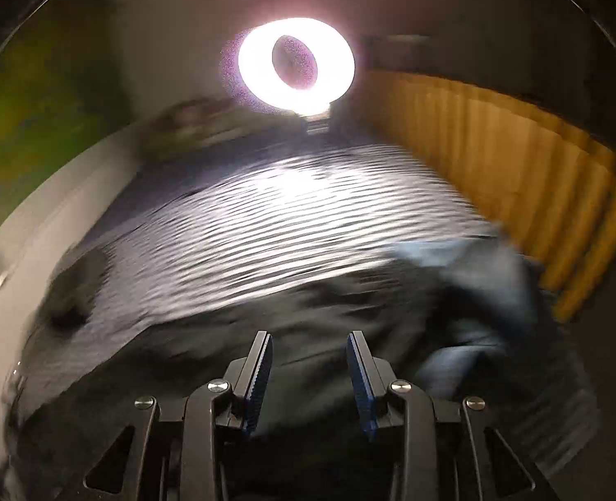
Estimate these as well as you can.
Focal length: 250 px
the point at 392,325 depth estimate (inches): 11.3
the point at 261,210 depth estimate (inches): 22.7
the orange curtain seen at 513,161 depth estimate (inches): 12.9
